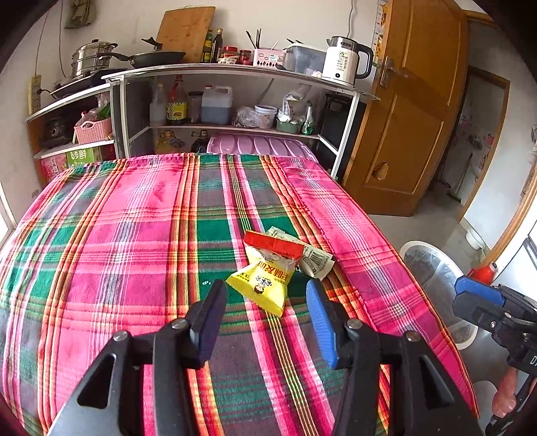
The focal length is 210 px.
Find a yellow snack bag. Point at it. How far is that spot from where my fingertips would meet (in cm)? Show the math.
Where the fingertips would meet: pixel (265, 284), depth: about 13.1 cm
Yellow snack bag: pixel (273, 258), depth: about 16.6 cm
Ahead = object depth - fingertip depth = 16.6 - 13.1 = 3.5 cm
Right of the fingertips: about 0.6 cm
Down from the fingertips: about -1.3 cm
Total distance = sqrt(ahead^2 + right^2 + down^2) = sqrt(3.5^2 + 0.6^2 + (-1.3)^2) = 3.8 cm
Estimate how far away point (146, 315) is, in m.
0.14
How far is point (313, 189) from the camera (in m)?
0.33
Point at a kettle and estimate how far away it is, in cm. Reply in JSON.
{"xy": [336, 62], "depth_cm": 60.4}
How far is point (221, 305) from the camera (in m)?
0.10
